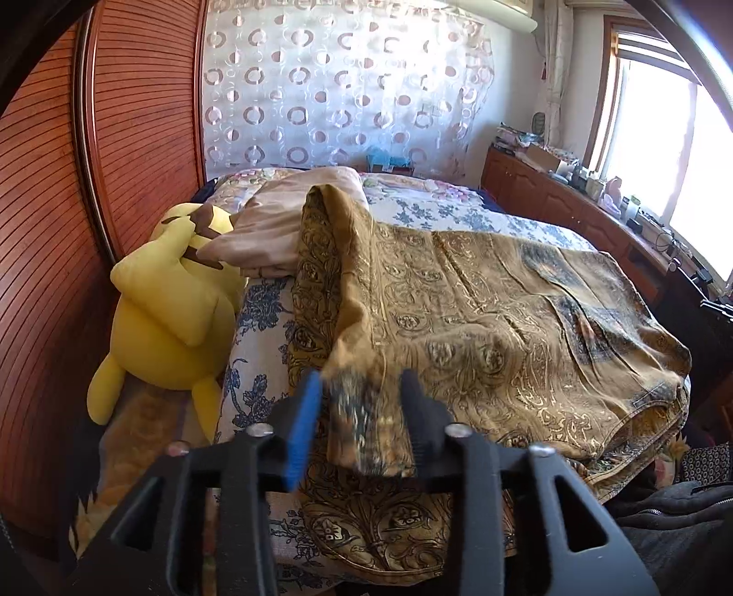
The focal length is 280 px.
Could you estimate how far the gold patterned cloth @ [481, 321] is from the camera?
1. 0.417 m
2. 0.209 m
2

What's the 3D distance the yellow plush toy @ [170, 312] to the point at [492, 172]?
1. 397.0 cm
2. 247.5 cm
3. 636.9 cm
2

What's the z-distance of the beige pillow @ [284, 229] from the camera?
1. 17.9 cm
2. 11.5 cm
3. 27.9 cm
3

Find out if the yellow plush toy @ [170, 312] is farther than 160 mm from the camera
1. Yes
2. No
1

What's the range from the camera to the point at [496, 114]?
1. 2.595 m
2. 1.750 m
2

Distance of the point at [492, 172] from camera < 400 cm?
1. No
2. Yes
2

